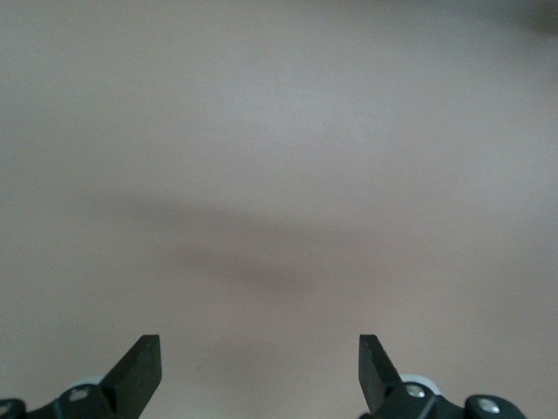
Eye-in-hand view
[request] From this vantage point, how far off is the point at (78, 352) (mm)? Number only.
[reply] 572
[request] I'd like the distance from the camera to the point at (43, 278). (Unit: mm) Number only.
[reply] 548
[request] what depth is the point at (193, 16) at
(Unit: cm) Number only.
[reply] 50
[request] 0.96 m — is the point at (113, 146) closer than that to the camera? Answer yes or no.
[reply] Yes
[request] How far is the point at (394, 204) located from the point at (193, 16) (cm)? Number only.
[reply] 43
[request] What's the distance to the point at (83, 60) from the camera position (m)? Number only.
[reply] 0.50
